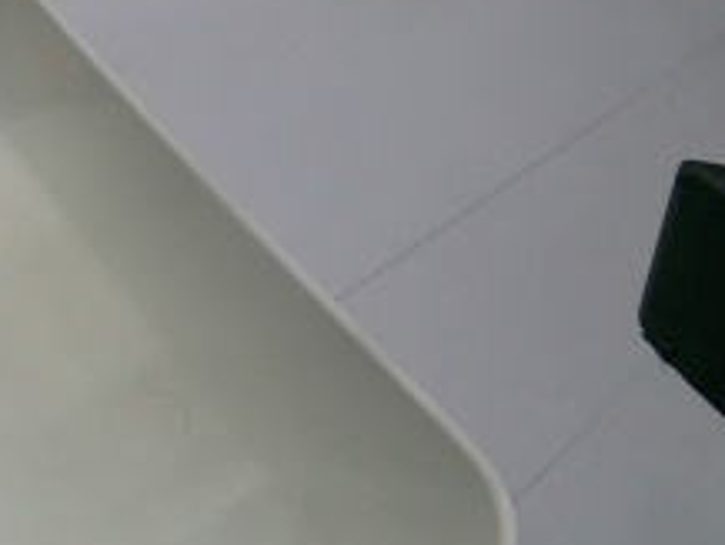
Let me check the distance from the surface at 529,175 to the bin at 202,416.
195 mm
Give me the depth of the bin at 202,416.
235 mm
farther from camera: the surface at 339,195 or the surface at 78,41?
the surface at 339,195
